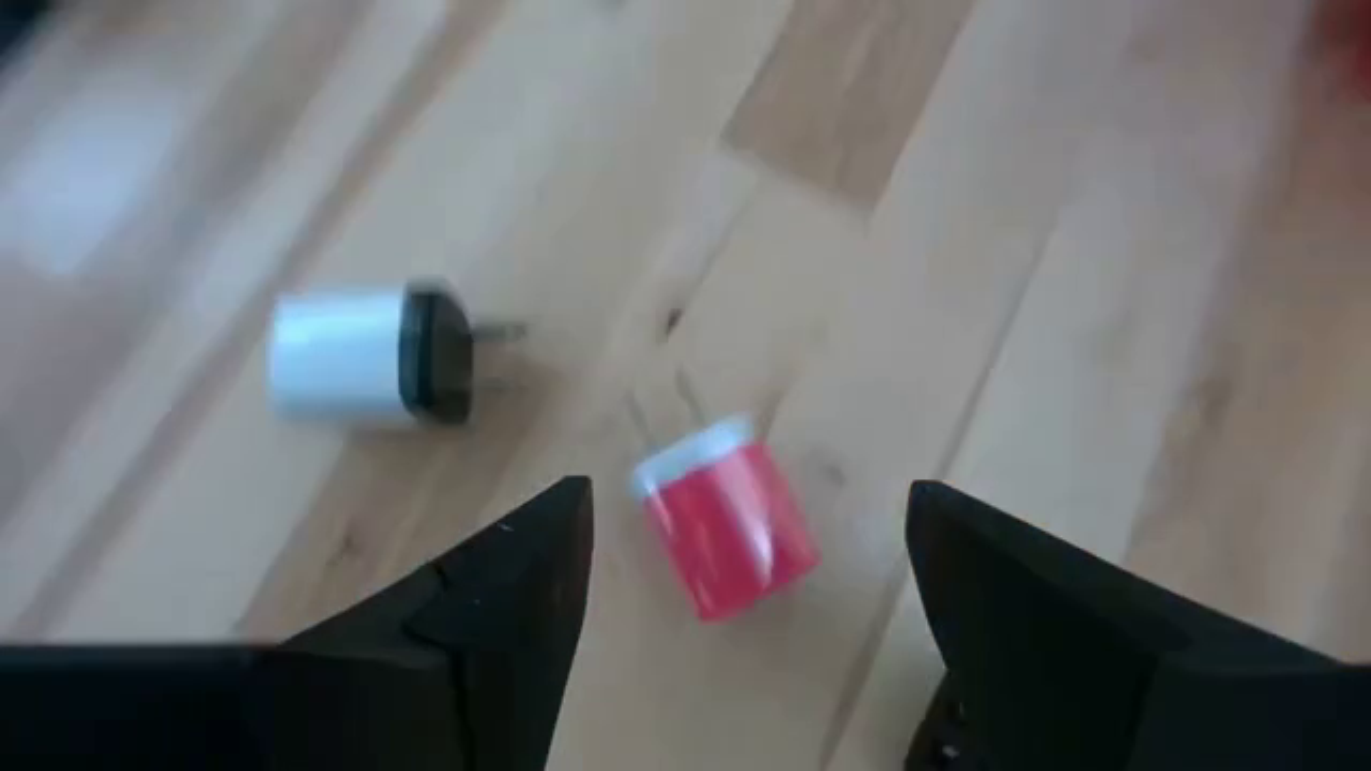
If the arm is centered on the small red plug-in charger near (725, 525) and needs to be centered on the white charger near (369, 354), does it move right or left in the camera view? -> Left.
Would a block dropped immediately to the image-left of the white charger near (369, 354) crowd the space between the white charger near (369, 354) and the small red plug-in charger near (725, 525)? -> No.
